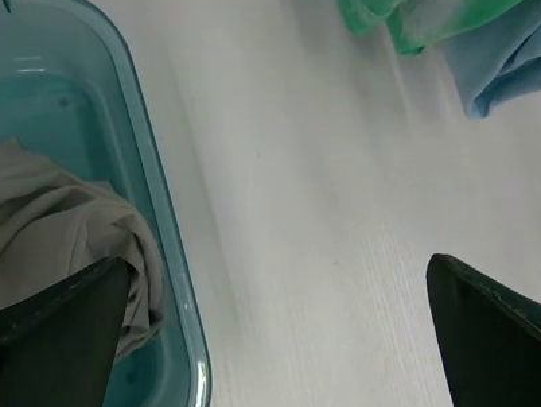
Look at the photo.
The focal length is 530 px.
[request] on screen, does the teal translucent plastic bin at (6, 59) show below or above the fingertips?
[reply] Above
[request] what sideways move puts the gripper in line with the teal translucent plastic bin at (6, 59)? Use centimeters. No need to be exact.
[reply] Left by 22 centimeters
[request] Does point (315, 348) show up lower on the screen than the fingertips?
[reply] Yes
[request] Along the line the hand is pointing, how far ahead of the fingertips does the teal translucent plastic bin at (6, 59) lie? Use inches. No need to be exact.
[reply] 11 inches
